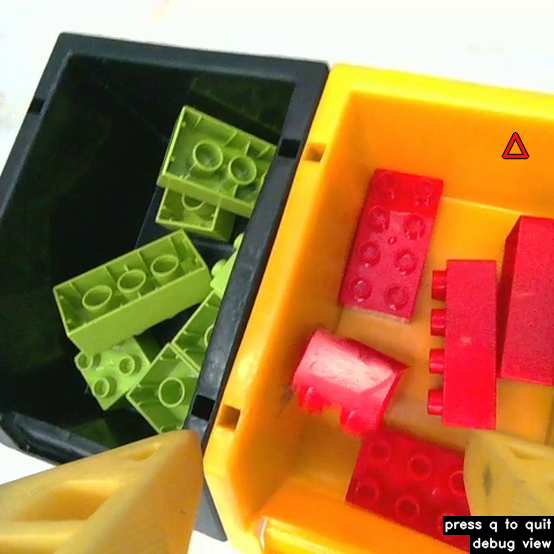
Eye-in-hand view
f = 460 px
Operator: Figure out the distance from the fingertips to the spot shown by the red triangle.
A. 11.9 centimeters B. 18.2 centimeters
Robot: A
